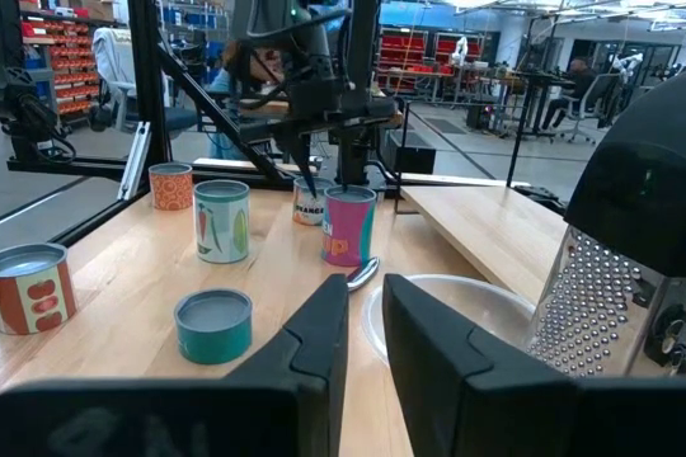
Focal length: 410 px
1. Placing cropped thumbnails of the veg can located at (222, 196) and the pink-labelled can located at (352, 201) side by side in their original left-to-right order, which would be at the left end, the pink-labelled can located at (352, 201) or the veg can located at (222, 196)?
The veg can
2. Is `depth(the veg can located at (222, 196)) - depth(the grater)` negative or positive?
Positive
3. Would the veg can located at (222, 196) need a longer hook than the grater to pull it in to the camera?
Yes
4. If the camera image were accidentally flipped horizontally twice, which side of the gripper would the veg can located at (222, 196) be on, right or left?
Left
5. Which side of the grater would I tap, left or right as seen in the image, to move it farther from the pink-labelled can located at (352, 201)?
Left
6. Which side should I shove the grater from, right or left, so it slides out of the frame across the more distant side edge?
Right
